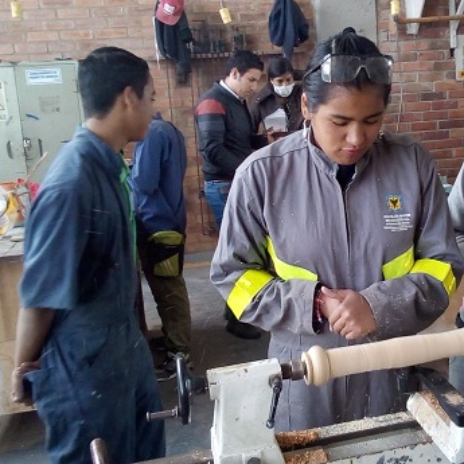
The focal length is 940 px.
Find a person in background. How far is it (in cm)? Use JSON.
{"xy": [88, 281], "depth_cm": 322.9}
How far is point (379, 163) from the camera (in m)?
2.83
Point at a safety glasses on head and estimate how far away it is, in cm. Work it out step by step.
Pixel: (354, 67)
Edges: (310, 69), (390, 67)
Apparent size = sqrt((390 - 310)**2 + (69 - 67)**2) = 80 px
Physical size ~ 22.9 cm
Distance = focal length * physical size / apparent size = 940 * 22.9 / 80 = 269.1 cm
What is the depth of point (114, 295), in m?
3.30
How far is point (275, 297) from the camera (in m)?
2.71
